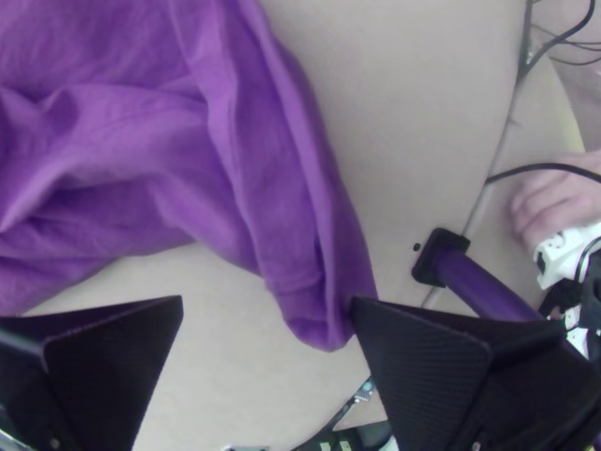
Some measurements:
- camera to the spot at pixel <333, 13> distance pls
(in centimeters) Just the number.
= 12.4
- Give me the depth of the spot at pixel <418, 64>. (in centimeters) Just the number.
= 14.9
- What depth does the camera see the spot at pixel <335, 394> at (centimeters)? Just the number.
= 25.7
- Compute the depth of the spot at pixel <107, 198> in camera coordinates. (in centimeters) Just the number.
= 11.3
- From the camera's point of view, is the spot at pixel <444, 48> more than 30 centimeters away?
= no
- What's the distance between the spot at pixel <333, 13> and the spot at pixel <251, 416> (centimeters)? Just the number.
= 32.9
